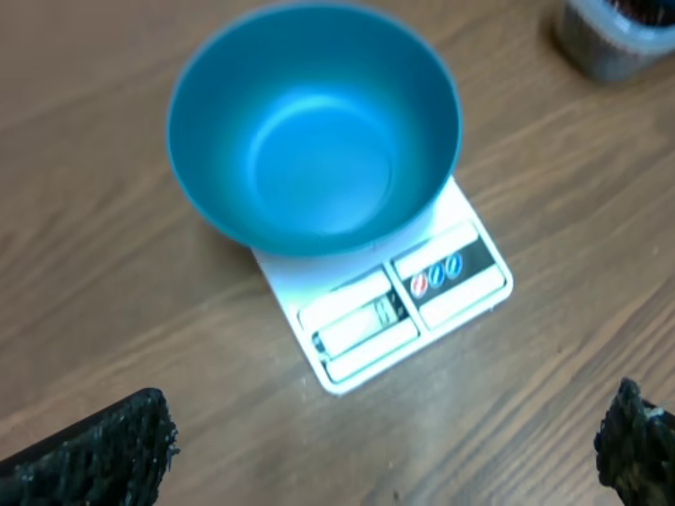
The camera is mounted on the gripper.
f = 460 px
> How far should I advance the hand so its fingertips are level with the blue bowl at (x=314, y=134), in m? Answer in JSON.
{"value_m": 0.264}
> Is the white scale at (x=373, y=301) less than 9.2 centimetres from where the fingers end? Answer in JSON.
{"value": false}
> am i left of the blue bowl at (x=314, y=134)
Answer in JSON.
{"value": false}
